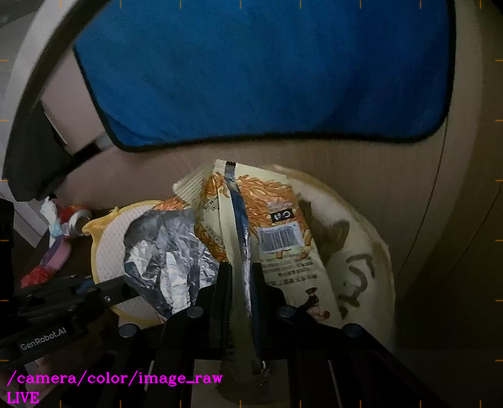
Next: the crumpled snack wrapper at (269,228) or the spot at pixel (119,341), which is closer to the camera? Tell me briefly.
It looks like the spot at pixel (119,341) is nearer.
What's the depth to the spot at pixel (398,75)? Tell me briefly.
I'd estimate 0.121 m.
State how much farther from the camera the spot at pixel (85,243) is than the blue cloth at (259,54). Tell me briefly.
The gap is 0.185 m.
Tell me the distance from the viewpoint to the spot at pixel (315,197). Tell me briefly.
0.189 m from the camera.
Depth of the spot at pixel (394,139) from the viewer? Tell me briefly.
Maybe 0.166 m.
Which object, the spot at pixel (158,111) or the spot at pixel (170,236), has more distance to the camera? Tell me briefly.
The more distant is the spot at pixel (158,111).
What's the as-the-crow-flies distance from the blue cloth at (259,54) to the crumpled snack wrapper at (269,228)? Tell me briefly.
Roughly 0.132 m in a straight line.
